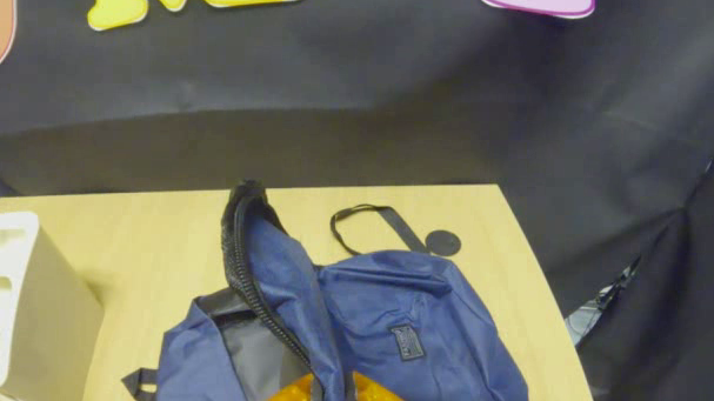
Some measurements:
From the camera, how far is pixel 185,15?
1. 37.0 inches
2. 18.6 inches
2. 18.6 inches
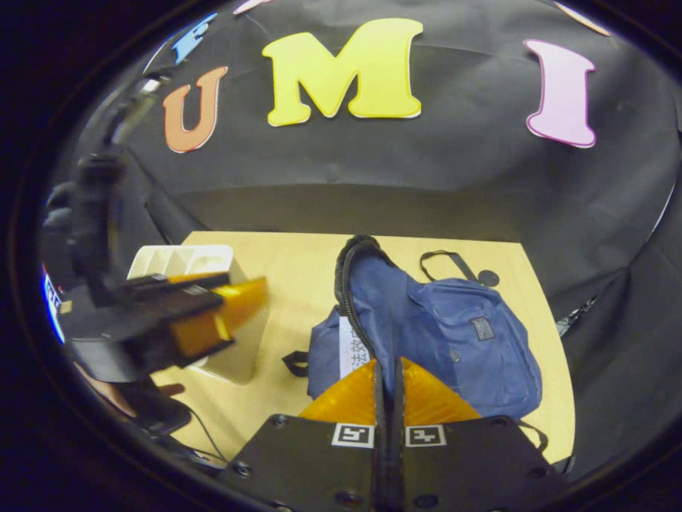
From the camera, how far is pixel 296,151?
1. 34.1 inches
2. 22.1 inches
2. 22.1 inches
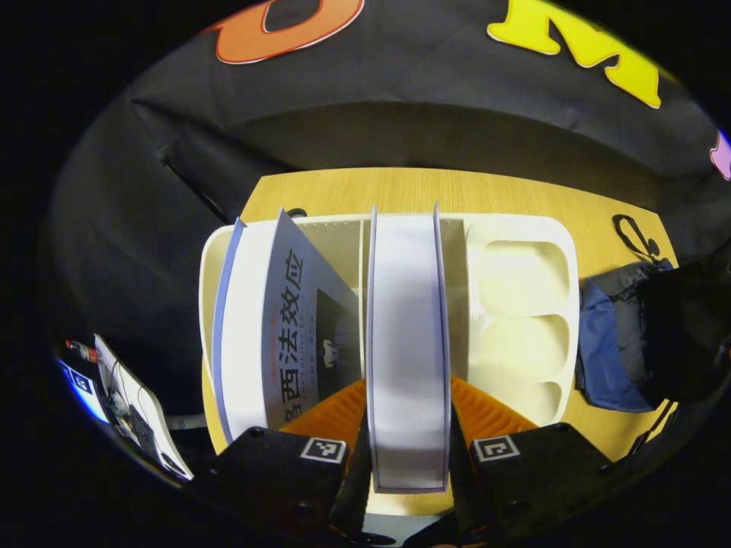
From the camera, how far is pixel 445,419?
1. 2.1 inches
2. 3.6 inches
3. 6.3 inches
2. 3.6 inches
